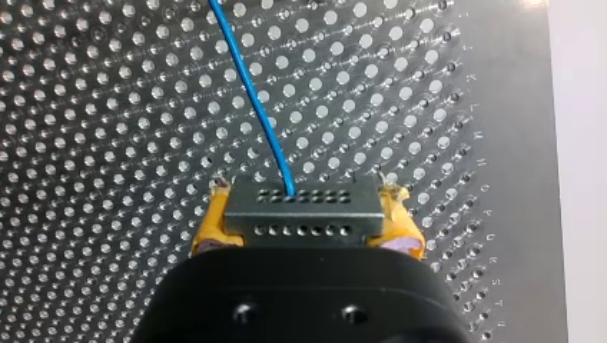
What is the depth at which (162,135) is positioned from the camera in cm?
34.2

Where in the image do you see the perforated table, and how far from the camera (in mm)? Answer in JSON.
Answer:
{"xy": [108, 215], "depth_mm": 377}

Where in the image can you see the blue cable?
(251, 92)

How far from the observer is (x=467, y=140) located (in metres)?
0.304

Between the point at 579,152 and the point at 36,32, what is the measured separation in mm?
413

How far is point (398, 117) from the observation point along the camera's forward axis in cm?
30.7

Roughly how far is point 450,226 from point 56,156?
1.075ft

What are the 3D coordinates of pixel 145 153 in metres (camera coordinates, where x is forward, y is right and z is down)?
(0.350, -0.127, -0.018)

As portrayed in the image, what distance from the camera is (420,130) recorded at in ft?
1.008

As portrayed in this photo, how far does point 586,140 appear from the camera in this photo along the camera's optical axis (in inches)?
12.01

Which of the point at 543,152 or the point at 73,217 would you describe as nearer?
the point at 543,152

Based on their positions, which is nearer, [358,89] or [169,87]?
[358,89]

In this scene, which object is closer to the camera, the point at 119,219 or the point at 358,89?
the point at 358,89

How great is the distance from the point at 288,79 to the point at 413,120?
9.4 centimetres

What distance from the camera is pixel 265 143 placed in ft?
1.082

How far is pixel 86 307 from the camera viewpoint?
16.51 inches

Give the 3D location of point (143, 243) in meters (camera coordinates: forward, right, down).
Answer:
(0.381, -0.140, 0.060)

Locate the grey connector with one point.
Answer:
(301, 210)

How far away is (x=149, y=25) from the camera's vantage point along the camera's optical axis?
312mm

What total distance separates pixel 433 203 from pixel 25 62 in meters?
0.336
